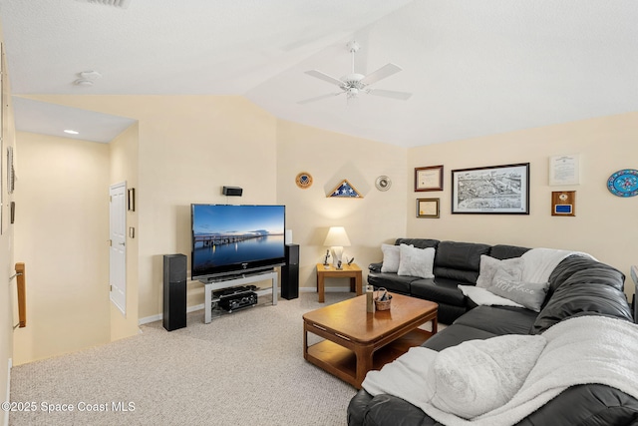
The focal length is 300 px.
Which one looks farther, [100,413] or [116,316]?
[116,316]

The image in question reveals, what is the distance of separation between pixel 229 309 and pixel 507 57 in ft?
13.2

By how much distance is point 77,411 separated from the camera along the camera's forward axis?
2064 millimetres

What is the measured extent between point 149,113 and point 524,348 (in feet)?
13.3

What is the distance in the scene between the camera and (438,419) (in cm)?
115

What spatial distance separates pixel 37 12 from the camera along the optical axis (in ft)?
5.28

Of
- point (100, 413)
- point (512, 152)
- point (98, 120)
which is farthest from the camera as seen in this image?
point (512, 152)

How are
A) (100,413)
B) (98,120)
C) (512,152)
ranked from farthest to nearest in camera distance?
(512,152)
(98,120)
(100,413)

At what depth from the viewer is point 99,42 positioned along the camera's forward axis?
200cm

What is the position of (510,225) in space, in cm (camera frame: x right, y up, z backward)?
(267, -18, -418)

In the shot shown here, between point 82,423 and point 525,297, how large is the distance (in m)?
3.69

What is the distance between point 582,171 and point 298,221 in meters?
3.76

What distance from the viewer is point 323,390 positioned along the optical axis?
2287mm

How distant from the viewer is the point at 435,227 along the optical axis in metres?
4.93

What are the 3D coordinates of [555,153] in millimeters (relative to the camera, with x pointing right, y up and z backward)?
(2998, 758, -3799)

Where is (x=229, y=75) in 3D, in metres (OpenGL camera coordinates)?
(-0.97, 1.49, -3.26)

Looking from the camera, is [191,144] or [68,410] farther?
[191,144]

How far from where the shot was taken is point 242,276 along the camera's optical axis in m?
3.93

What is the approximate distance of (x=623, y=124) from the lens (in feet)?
11.0

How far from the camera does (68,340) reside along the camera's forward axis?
4.37 m

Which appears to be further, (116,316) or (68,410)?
(116,316)

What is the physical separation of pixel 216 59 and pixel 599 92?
3845mm

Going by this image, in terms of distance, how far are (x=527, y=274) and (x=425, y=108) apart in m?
2.31
